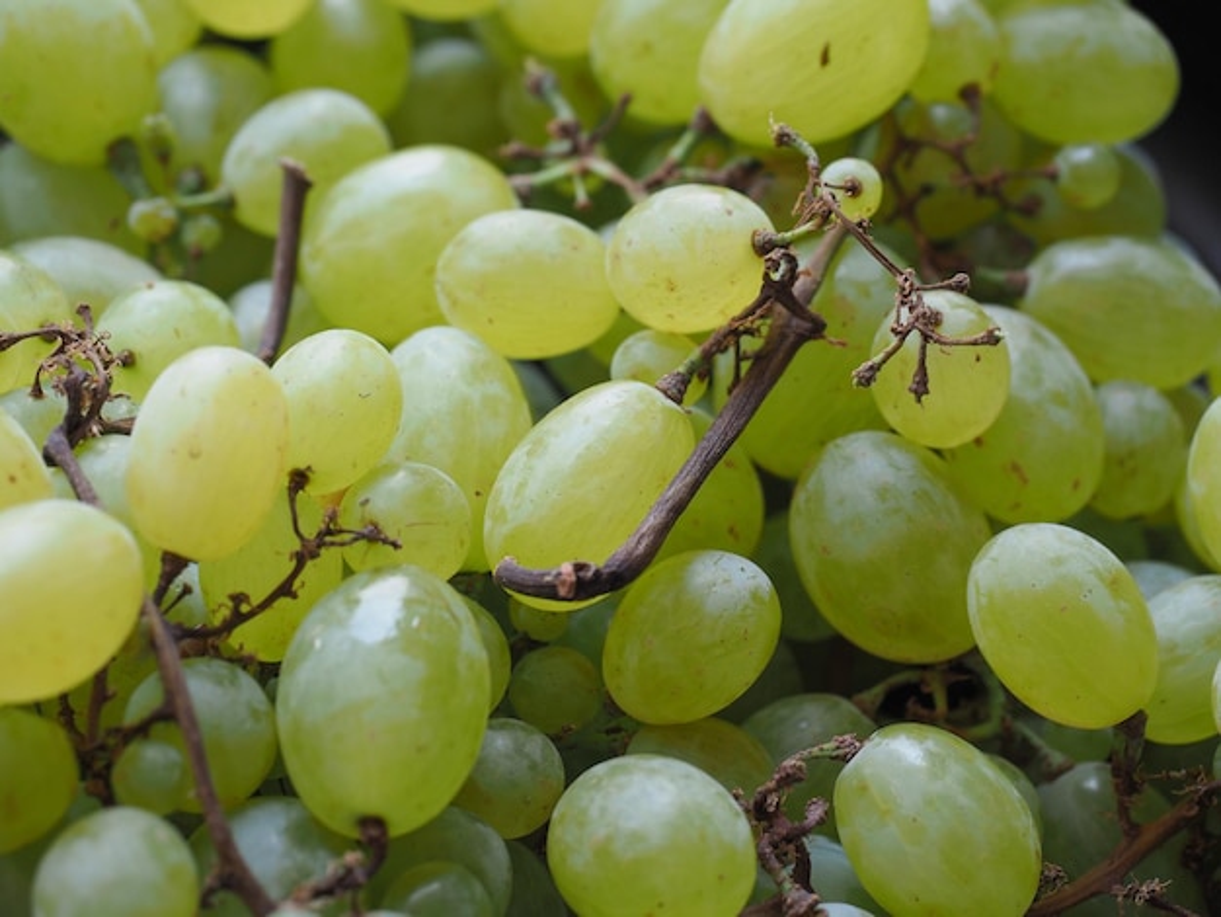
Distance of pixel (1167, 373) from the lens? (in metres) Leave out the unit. 0.221
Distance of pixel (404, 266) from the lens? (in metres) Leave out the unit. 0.208
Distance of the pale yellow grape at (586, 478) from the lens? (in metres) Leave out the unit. 0.172
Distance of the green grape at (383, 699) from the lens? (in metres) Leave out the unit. 0.153
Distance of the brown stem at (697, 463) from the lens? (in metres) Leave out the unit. 0.176
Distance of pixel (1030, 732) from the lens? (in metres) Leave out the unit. 0.200
